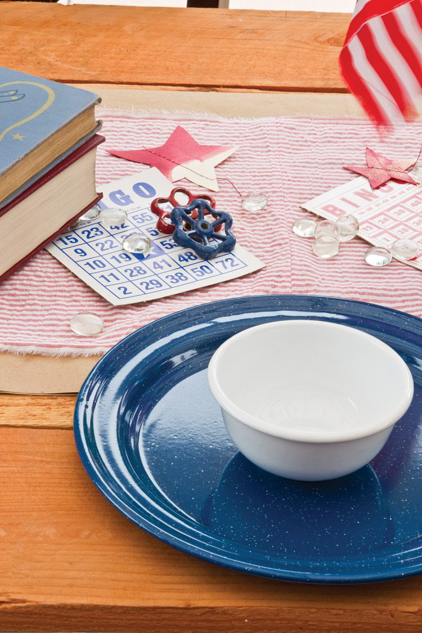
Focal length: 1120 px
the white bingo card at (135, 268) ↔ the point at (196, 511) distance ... 28.2 centimeters
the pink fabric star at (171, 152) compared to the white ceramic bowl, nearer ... the white ceramic bowl
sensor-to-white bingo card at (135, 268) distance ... 90.5 centimeters
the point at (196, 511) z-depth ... 67.7 centimeters
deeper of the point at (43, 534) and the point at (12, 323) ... the point at (12, 323)
